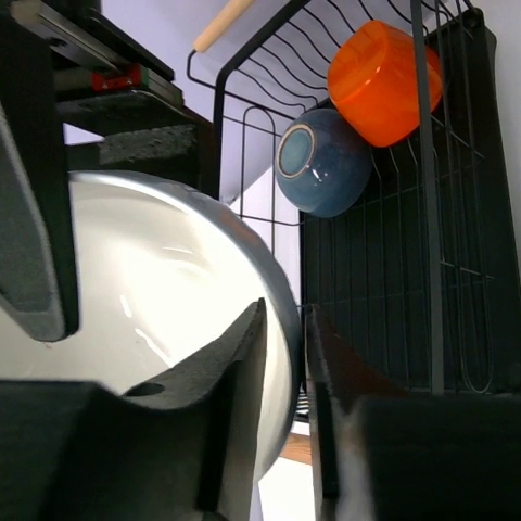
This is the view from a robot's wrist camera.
Which would be closer to the fingertips, the wooden handle at (233,15) or the dish rack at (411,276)? Tell me briefly. Answer: The dish rack is nearest.
Which would be closer to the fingertips, the white bowl at (170,265) or the orange bowl at (371,76)? Tell me briefly. Answer: The white bowl is nearest.
What's the distance between the gripper's fingertips and the dark blue bowl at (322,162)? (in centimetres) Round it. Tell me briefly. Answer: Around 37cm to the dark blue bowl at (322,162).
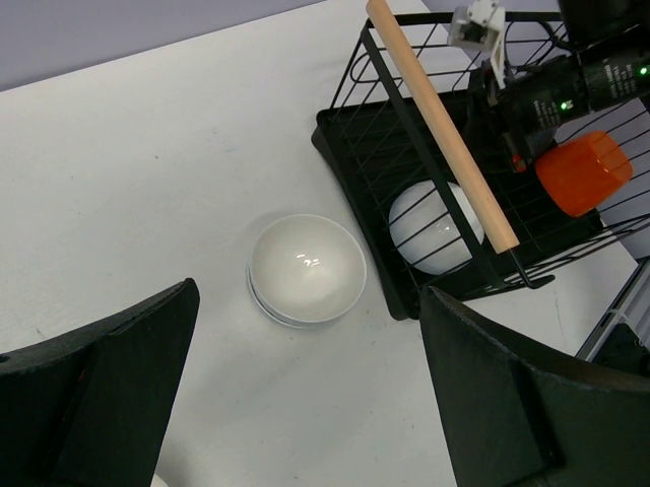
Which would be closer to the fingertips, the dish rack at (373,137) or the white bowl at (308,263)? Tell me briefly. Answer: The white bowl is nearest.
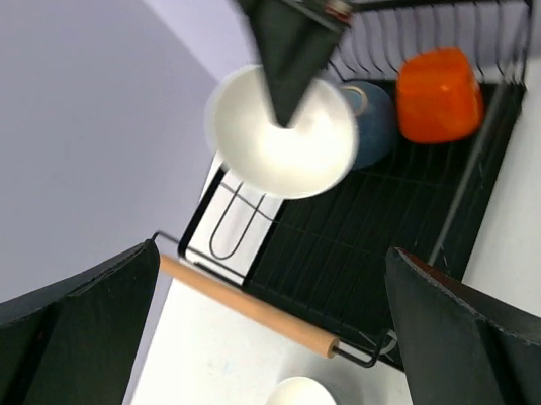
Which would be closer to the fingertips, the black dish rack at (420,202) or the wooden handle at (321,341)? Tell me briefly. Answer: The wooden handle is nearest.
